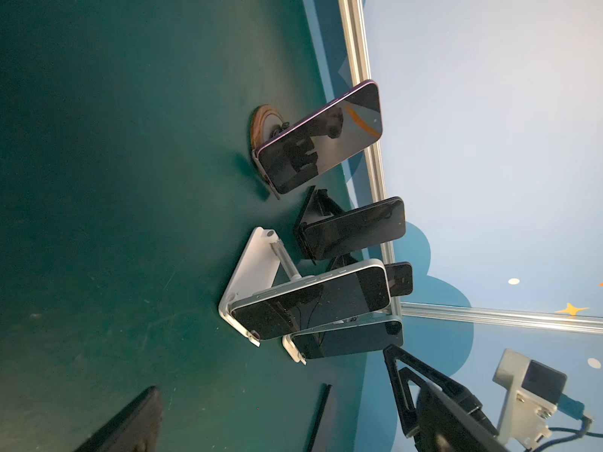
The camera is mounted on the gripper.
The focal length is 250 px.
Q: Say the depth of the spot at pixel (356, 425).
A: 0.663 meters.
Q: Find the distance between the spot at pixel (430, 80) and the camera.
A: 0.469 meters.
Q: depth from camera for the spot at pixel (164, 209)
A: 0.191 meters.
Q: distance from camera to the spot at pixel (201, 293)?
A: 0.219 meters.
